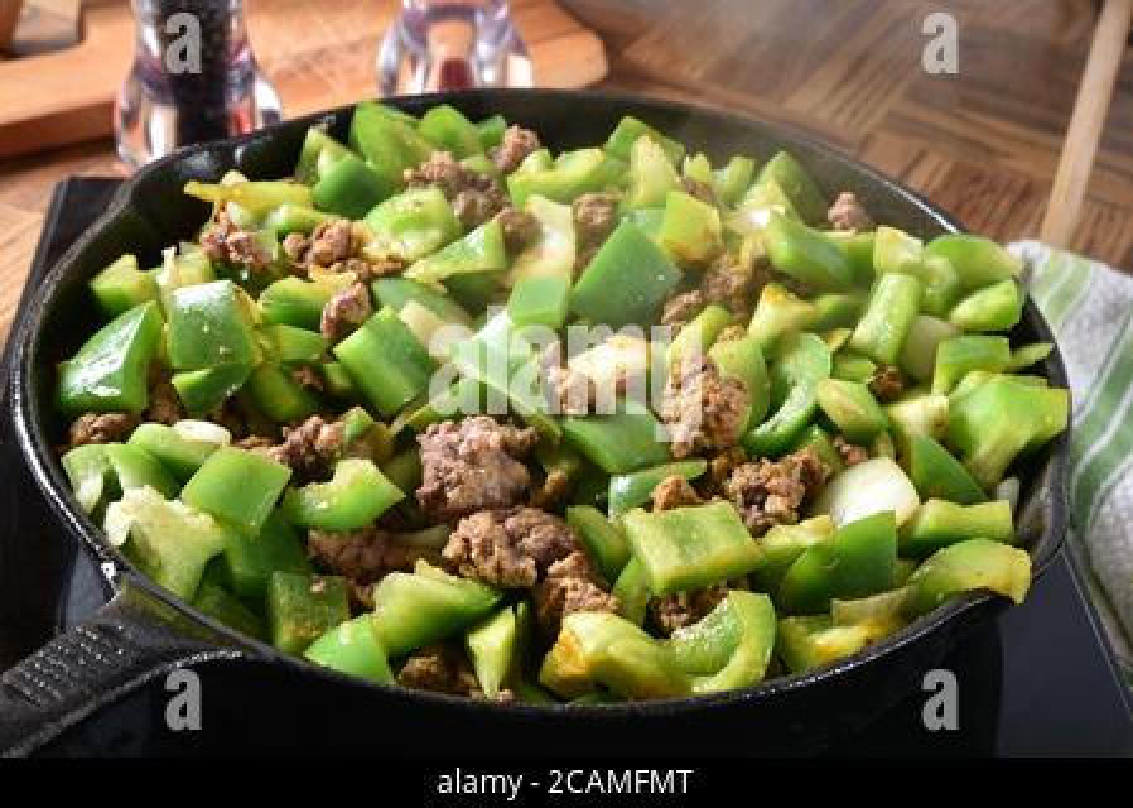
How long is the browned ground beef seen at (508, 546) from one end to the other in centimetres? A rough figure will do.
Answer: About 3 centimetres.
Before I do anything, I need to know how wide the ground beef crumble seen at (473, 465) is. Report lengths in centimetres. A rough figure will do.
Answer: About 3 centimetres.
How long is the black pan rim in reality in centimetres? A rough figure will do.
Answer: About 25 centimetres.
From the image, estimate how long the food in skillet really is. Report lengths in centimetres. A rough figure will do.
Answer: About 26 centimetres.
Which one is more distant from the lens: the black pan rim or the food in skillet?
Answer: The food in skillet.
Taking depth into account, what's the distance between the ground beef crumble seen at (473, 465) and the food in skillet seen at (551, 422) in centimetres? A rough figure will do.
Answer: About 3 centimetres.
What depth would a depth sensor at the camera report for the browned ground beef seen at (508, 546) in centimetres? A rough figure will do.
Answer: About 60 centimetres.
